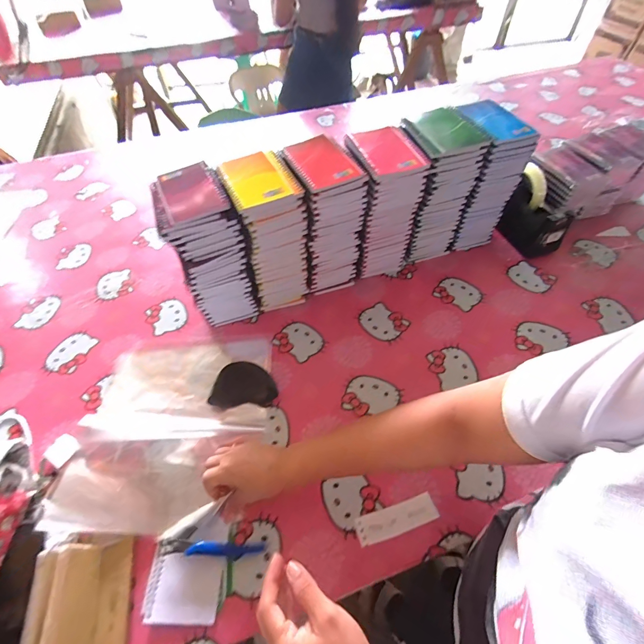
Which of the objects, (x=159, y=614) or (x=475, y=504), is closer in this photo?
(x=159, y=614)

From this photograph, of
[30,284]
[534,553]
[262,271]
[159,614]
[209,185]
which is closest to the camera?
[534,553]

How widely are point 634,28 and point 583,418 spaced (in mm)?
2698

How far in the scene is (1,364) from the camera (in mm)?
583

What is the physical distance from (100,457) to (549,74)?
1.69 meters

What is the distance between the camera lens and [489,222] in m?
0.67

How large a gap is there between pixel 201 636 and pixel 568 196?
0.91 m

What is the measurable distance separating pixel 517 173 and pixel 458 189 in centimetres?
11.3

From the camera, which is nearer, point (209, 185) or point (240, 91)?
point (209, 185)

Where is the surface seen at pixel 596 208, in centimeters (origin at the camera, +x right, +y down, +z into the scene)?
(61.0, -25.3, 74.1)

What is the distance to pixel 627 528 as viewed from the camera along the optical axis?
0.605 feet

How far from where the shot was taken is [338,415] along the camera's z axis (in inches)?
20.17

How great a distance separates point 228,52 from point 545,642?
2336mm

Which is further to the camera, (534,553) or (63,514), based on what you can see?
(63,514)

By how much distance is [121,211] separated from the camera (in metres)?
0.81

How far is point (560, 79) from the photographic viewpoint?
120.3cm

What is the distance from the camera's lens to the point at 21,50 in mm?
1252

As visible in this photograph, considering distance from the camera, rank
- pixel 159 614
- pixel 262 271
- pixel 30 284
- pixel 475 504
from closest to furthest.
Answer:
pixel 159 614, pixel 475 504, pixel 262 271, pixel 30 284

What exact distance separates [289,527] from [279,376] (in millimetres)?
214

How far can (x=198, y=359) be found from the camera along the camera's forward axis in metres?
0.57

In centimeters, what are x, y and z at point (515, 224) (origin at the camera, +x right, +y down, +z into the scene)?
(39.5, -19.9, 68.0)

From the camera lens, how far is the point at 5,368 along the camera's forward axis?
58.0 centimetres

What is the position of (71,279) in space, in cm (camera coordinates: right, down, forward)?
(-52.4, -8.9, 69.6)
